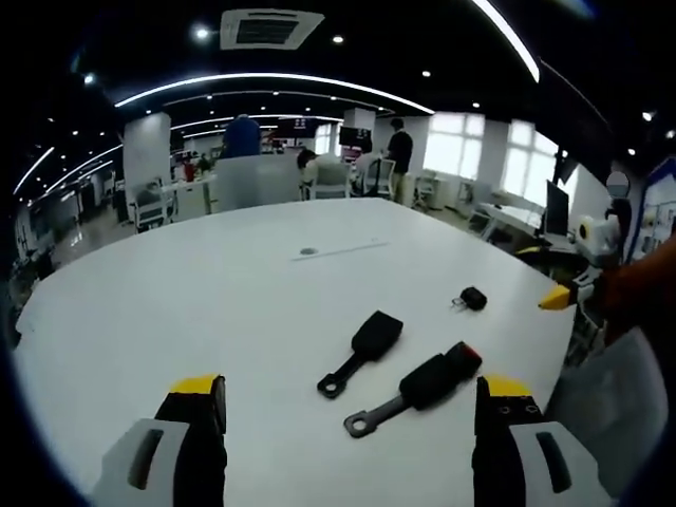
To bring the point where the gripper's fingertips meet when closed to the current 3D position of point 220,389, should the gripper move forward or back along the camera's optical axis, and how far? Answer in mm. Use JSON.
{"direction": "back", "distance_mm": 31}

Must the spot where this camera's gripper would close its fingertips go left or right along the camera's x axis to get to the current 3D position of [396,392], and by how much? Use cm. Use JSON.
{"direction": "right", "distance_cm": 5.6}

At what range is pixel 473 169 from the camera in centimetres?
353.1

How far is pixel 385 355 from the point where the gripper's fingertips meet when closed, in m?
0.191

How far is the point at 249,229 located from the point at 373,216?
0.481m

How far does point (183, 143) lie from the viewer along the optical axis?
13.867 feet

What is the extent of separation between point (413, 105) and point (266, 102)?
372.2cm

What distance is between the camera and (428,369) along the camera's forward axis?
243 millimetres

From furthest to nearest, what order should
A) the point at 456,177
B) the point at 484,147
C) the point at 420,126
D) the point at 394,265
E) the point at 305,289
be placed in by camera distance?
the point at 420,126, the point at 456,177, the point at 484,147, the point at 394,265, the point at 305,289

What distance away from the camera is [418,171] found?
4691 mm

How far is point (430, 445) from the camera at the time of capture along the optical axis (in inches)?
6.92

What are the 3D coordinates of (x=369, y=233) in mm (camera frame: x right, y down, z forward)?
(66, -121, 695)

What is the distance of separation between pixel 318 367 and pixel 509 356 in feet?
0.992

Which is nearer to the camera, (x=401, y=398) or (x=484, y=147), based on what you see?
(x=401, y=398)

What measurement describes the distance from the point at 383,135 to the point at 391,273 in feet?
19.936

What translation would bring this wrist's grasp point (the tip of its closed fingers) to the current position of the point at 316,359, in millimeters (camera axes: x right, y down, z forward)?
(-46, 58, 165)

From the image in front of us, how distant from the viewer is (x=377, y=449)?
17.6 cm

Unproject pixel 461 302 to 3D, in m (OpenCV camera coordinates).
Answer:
(0.224, 0.060, 0.403)

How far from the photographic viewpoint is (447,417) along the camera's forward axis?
0.671 ft

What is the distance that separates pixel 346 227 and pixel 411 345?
509 millimetres

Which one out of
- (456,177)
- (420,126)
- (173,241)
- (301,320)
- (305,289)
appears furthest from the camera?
(420,126)

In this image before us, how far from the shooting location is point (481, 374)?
255mm

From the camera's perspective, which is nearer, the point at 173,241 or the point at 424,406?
the point at 424,406

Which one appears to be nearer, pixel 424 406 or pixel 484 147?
pixel 424 406

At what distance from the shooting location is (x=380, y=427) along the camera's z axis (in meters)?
0.200

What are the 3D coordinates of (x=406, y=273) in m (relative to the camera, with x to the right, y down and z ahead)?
(0.132, 0.002, 0.496)

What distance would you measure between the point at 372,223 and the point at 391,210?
0.823 feet
